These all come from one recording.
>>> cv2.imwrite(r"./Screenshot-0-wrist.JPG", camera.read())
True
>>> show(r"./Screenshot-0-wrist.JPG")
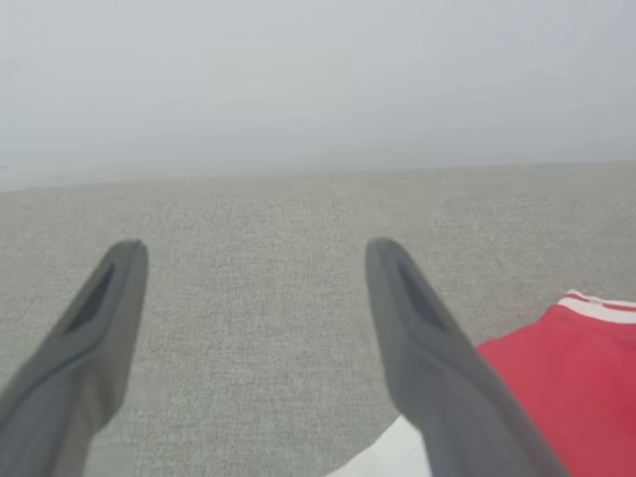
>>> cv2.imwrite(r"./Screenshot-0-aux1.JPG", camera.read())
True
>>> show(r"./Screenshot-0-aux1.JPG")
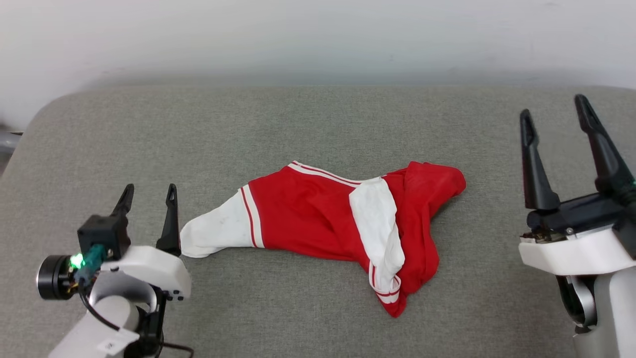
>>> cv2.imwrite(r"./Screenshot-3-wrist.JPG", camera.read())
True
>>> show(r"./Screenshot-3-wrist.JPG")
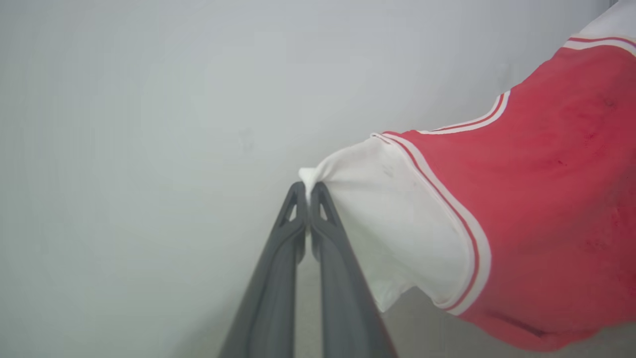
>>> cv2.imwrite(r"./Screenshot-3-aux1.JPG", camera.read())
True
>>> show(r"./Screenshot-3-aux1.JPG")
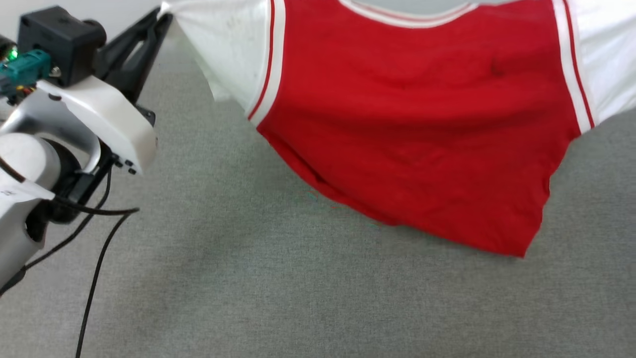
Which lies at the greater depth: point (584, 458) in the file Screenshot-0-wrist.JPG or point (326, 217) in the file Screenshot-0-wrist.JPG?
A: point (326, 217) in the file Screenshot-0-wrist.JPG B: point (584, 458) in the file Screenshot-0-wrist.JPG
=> A
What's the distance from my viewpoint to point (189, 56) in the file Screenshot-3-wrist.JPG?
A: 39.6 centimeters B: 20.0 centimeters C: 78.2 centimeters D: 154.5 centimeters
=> A
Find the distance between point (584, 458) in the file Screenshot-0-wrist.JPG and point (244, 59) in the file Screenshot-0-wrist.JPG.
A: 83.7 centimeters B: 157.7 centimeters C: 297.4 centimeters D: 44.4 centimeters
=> D
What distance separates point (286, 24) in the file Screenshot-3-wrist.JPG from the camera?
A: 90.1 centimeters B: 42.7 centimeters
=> B
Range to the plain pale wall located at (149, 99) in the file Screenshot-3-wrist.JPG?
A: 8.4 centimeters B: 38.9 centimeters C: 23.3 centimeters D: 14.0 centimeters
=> B
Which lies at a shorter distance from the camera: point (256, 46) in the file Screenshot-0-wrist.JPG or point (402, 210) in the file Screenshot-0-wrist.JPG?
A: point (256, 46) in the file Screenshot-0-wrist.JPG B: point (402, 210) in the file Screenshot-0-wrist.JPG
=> B
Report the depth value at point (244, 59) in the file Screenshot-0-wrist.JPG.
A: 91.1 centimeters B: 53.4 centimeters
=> B
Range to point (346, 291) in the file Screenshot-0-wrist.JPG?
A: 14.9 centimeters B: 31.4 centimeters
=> B
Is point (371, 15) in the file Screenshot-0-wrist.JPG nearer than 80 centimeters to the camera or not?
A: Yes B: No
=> A
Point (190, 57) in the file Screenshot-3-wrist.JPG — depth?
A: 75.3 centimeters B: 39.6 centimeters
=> B
